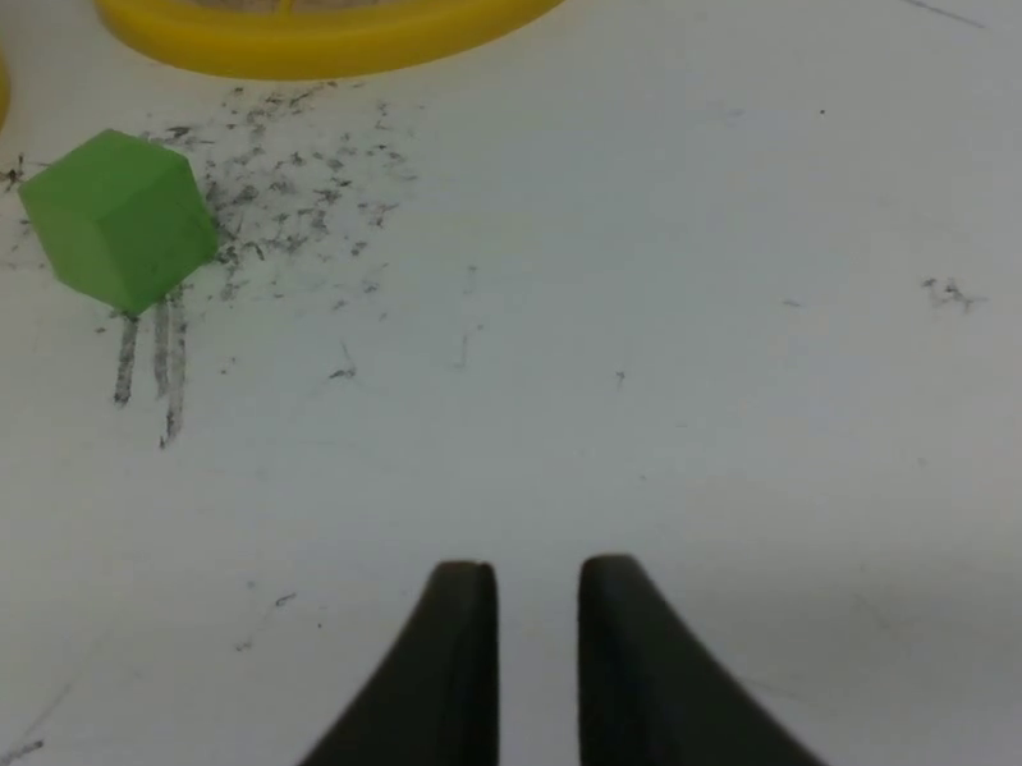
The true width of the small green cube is five centimetres.
